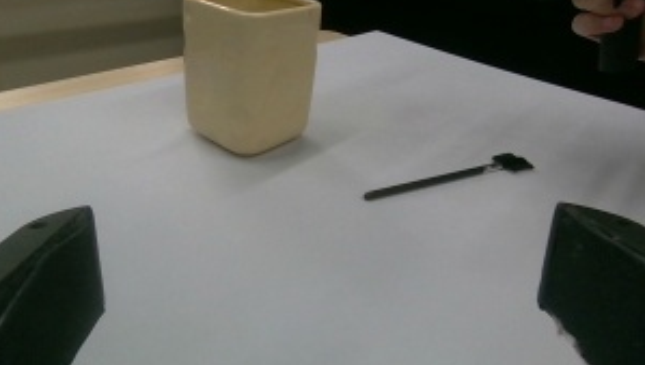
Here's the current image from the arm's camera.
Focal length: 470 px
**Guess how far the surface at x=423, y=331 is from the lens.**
Roughly 24.1 cm from the viewpoint.

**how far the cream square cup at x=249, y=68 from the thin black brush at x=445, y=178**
Roughly 17.1 cm.

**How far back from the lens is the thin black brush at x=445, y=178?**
About 37.2 cm from the camera.

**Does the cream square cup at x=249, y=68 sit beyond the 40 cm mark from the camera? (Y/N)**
N.

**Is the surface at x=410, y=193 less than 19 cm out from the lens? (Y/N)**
N.

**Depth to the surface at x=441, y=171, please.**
Maybe 38.5 cm.

